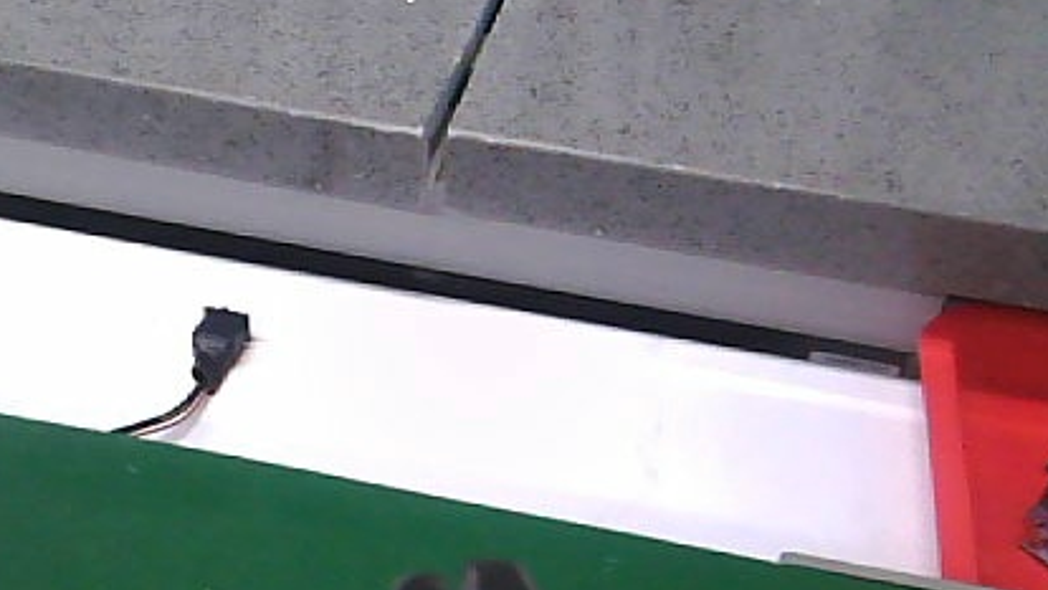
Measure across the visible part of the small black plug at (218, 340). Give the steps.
Physical span ≈ 3.6 cm
Edge pixels: (195, 382), (235, 311)
Span in the image = √((235 - 195)² + (382 - 311)²) = 81 px
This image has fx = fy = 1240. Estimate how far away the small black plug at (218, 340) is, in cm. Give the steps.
Depth = focal length × physical span / span in the image = 1240 × 3.6 / 81 = 55.1 cm
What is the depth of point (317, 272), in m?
0.591
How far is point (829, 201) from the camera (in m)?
0.489
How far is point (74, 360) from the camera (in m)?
0.537
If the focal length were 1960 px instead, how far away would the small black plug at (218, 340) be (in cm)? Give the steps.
Depth = focal length × physical span / span in the image = 1960 × 3.6 / 81 = 87.1 cm
